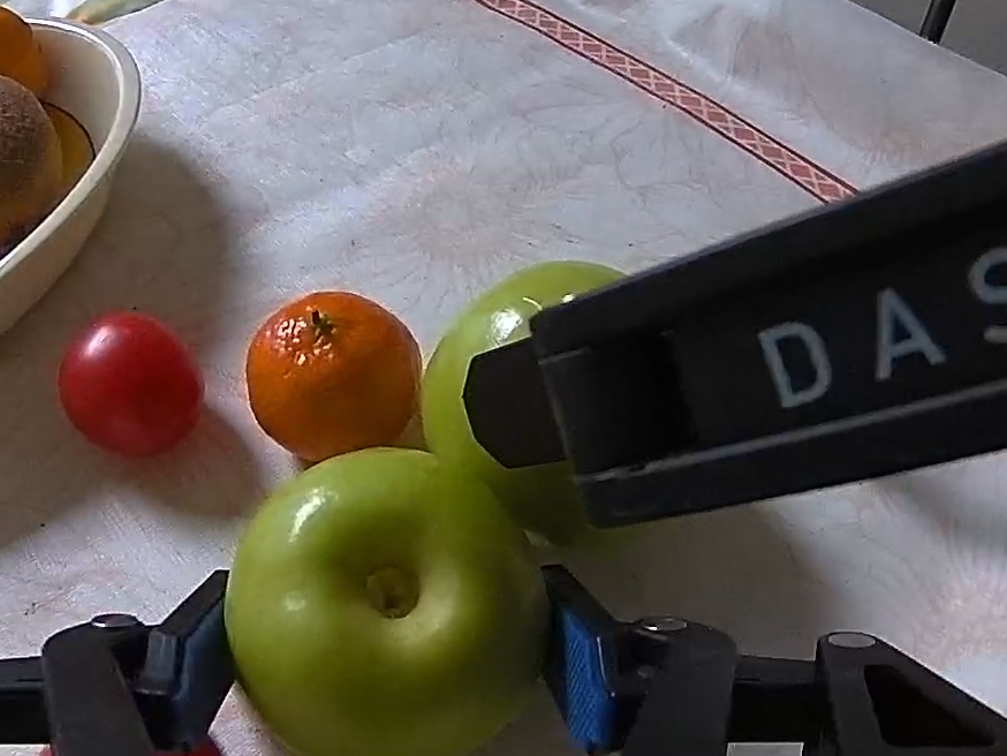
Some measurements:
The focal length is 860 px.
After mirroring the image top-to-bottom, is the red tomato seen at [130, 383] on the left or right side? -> left
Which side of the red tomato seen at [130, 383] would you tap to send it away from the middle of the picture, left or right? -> right
